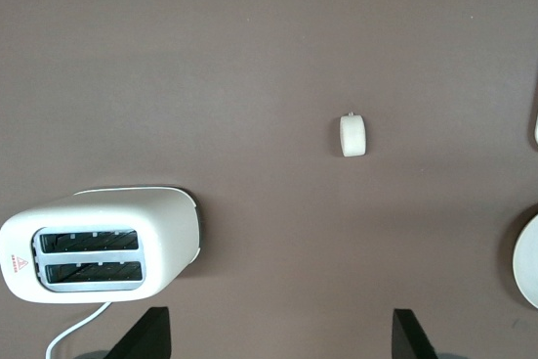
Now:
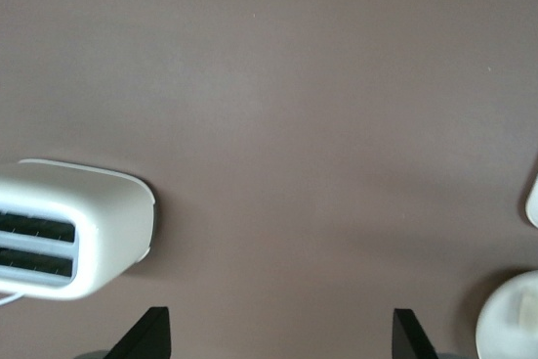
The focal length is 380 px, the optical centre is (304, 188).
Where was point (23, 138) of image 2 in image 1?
[72, 174]
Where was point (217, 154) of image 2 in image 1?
[241, 150]
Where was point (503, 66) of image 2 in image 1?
[484, 11]
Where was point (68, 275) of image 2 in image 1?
[139, 278]
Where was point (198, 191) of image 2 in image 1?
[232, 187]
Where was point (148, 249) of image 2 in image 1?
[199, 249]
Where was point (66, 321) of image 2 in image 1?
hidden
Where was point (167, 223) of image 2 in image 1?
[210, 222]
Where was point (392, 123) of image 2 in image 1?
[393, 87]
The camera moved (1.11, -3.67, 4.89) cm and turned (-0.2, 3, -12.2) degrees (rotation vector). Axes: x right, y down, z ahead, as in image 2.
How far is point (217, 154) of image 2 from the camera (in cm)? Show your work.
Same point in image 1: (241, 150)
Lens distortion: small
Corrected for the turn = (241, 150) rotated by (0.2, -3, 12.2) degrees = (230, 134)
Disparity in y = 134 - 154 = -20 px
Pixels from centre = 134 - 188 = -54 px
Depth = (focal length · move down - pixels from centre · move ahead) / disparity = (380 · (-3.67) - (-54) · 4.89) / (-20) = (-1394.6 - (-264.06)) / (-20) = -1130.54 / (-20) = 56.5 cm
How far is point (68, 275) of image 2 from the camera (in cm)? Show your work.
Same point in image 1: (139, 278)
Lens distortion: small
Corrected for the turn = (139, 278) rotated by (0.2, -3, 12.2) degrees = (99, 239)
Disparity in y = 239 - 275 = -36 px
Pixels from centre = 239 - 188 = 51 px
Depth = (focal length · move down - pixels from centre · move ahead) / disparity = (380 · (-3.67) - 51 · 4.89) / (-36) = (-1394.6 - 249.39) / (-36) = -1643.99 / (-36) = 45.7 cm
